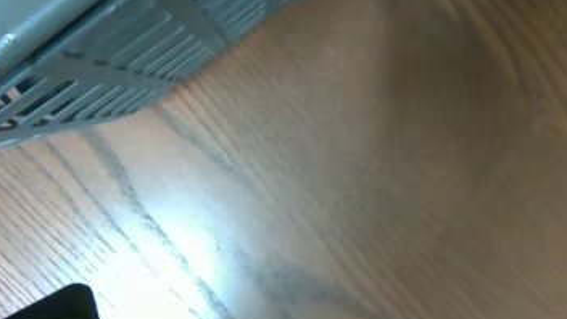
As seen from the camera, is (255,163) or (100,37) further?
(255,163)

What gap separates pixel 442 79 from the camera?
0.352m

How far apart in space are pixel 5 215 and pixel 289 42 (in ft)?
0.715

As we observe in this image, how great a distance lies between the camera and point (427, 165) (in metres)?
0.354

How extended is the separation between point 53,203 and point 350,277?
20.3 centimetres

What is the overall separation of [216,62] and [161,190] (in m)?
0.093

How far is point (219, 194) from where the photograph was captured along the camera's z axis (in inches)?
14.20

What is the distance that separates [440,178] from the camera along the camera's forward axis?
35.4 cm

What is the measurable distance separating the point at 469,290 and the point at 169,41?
0.267 m

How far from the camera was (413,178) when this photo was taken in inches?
13.98

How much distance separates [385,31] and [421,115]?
63 mm

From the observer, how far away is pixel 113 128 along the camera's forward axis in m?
0.362

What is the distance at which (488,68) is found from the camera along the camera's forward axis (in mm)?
350

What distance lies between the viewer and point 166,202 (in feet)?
1.189

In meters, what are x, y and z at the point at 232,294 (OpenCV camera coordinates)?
(-0.032, 0.090, 0.363)

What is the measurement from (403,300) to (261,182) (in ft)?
0.415

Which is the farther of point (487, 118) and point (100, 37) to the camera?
point (487, 118)

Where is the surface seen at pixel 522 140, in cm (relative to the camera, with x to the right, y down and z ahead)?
(16.9, -1.3, 35.1)

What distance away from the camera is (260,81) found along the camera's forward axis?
0.357 m

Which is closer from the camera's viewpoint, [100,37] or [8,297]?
[100,37]

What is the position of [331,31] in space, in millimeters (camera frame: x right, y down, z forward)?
(33, -88, 354)
